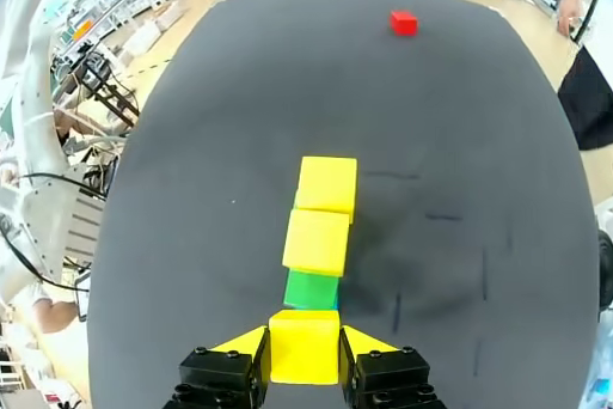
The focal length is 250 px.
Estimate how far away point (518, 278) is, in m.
0.179
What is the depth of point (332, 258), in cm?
12.2
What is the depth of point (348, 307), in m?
0.200
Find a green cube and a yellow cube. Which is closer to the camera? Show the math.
Green cube: pixel (310, 291), depth ≈ 14.9 cm
Yellow cube: pixel (318, 234), depth ≈ 12.5 cm
Comparison: 12.5 < 14.9
Closer to the camera: yellow cube
